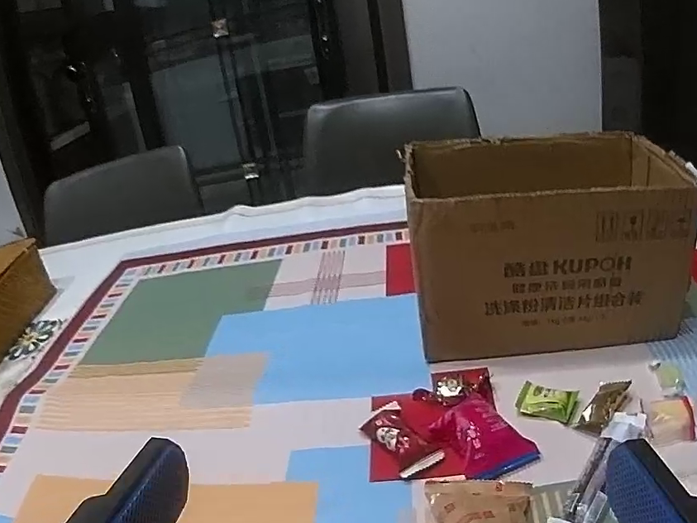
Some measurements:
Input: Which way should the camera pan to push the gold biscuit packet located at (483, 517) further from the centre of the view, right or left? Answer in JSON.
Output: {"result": "left"}
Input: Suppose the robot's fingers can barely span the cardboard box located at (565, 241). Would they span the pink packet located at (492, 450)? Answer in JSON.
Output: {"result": "yes"}
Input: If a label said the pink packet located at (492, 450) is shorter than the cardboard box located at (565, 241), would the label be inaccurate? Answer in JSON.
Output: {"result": "no"}
